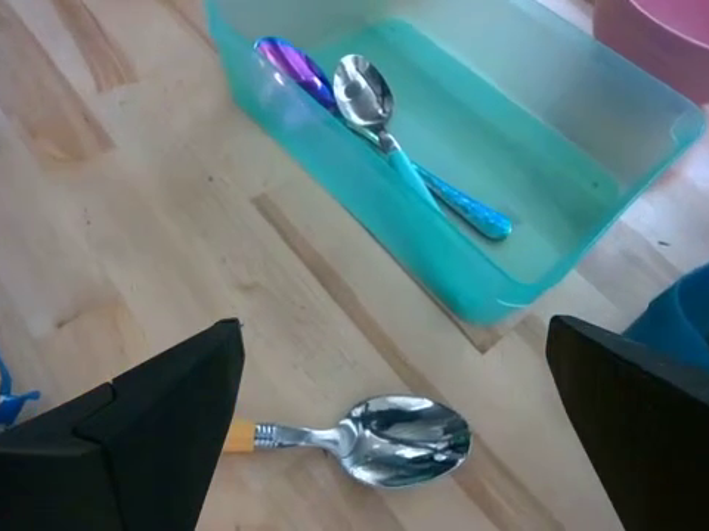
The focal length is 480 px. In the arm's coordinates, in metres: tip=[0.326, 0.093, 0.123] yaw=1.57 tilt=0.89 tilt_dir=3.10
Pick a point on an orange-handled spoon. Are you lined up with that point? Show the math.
Orange-handled spoon: pixel (387, 432)
Spot straight below the gripper: (370, 441)
Offset right in the picture: about 0.008 m
Offset up in the picture: about 0.004 m
Picture right, in the arm's axes = (cos(yaw), sin(yaw)) = (cos(1.57), sin(1.57)) = (0.001, 1.000)
Picture up, in the arm's axes = (-sin(yaw), cos(yaw)) = (-1.000, 0.001)
Move = offset right * picture right + offset up * picture up = 0.008 * (0.001, 1.000) + 0.004 * (-1.000, 0.001) = (-0.004, 0.008) m
New position = tip + move = (0.326, 0.093) + (-0.004, 0.008) = (0.322, 0.101) m
Distance to move = sqrt((-0.004)^2 + 0.008^2) = 0.009 m
Lined up (within 0.02 m)? 0.009 < 0.02, so yes
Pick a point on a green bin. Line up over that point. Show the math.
Green bin: pixel (485, 295)
Spot straight below the gripper: (370, 441)
Offset right in the picture: about 0.053 m
Offset up in the picture: about 0.063 m
Picture right, in the arm's axes = (cos(yaw), sin(yaw)) = (cos(1.57), sin(1.57)) = (0.001, 1.000)
Picture up, in the arm's axes = (-sin(yaw), cos(yaw)) = (-1.000, 0.001)
Move = offset right * picture right + offset up * picture up = 0.053 * (0.001, 1.000) + 0.063 * (-1.000, 0.001) = (-0.063, 0.053) m
New position = tip + move = (0.326, 0.093) + (-0.063, 0.053) = (0.263, 0.146) m
Distance to move = sqrt((-0.063)^2 + 0.053^2) = 0.082 m
Lined up to begin with (within 0.02 m)? 0.082 >= 0.02, so no
